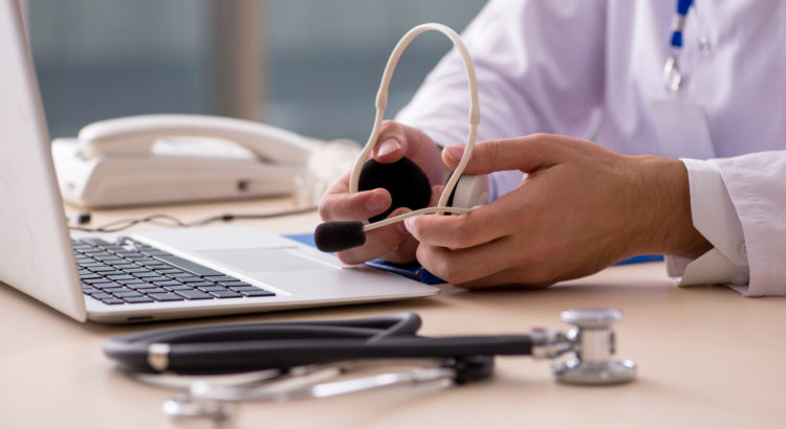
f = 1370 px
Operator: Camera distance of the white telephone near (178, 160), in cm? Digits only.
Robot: 134.3
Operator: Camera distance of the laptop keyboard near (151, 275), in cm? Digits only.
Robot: 88.1
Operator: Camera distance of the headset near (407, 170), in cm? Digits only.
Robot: 96.7
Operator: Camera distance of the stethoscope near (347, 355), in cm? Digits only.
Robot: 68.3
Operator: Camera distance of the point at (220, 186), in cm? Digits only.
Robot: 137.5
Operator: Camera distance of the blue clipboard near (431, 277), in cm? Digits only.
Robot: 94.6
